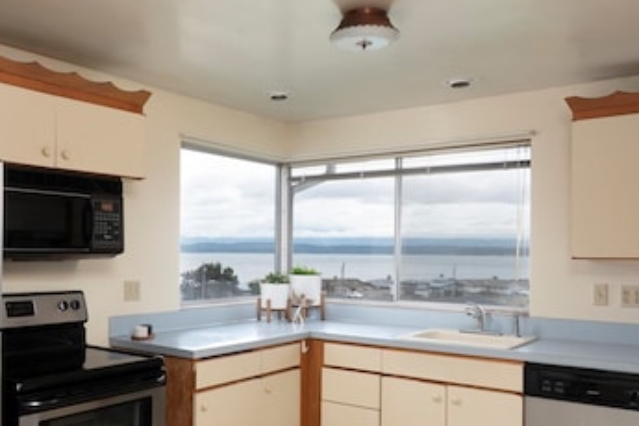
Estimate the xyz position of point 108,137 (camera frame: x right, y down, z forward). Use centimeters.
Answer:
(-96, -34, 286)

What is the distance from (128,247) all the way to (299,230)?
1592 mm

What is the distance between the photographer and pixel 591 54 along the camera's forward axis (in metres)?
3.13

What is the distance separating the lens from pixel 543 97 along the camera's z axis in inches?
147

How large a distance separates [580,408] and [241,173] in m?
2.42

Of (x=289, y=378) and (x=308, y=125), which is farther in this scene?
(x=308, y=125)

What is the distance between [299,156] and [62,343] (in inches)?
89.1

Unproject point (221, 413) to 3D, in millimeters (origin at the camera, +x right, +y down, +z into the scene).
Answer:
(-474, 969, 3031)

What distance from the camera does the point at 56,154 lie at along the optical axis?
2607mm

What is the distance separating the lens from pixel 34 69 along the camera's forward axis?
2529 mm

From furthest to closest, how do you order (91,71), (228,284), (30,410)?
(228,284) → (91,71) → (30,410)

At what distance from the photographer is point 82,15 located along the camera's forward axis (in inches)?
97.5

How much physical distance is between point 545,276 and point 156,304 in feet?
6.96

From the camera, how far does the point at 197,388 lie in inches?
114

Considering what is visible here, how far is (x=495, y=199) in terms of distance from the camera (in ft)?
13.0

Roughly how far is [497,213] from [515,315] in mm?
616

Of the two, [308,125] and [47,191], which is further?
[308,125]

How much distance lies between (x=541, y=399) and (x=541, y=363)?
0.16m

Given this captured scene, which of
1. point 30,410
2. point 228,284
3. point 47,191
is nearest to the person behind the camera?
point 30,410

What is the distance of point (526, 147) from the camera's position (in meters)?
3.86

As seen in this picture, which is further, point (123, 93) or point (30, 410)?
point (123, 93)

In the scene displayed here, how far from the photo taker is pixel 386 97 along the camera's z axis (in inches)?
152

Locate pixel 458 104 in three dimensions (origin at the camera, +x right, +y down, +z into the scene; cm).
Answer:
(79, -63, 398)
